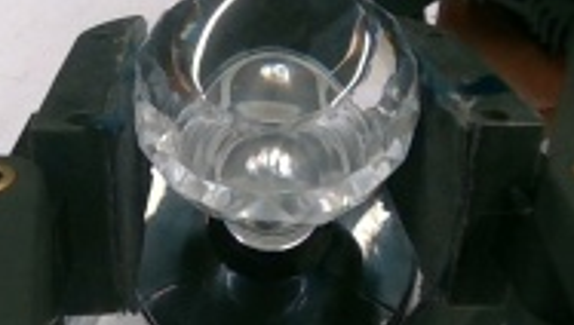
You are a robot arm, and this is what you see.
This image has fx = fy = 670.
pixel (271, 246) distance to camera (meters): 0.098
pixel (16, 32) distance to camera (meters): 0.343
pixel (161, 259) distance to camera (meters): 0.105
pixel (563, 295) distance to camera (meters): 0.077
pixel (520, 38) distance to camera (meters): 0.175
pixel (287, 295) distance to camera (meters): 0.103
